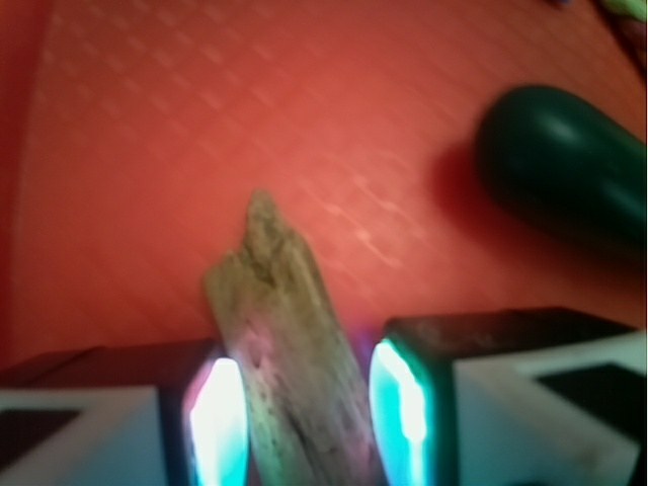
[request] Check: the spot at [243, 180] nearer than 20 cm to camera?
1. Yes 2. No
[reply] 1. Yes
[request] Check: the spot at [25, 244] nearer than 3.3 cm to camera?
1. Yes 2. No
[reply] 2. No
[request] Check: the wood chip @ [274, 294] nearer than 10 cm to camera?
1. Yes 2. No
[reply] 1. Yes
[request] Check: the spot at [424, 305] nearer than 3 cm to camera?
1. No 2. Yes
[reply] 1. No
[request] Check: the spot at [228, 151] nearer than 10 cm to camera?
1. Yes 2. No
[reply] 1. Yes
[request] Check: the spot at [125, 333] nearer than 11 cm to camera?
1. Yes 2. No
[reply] 1. Yes
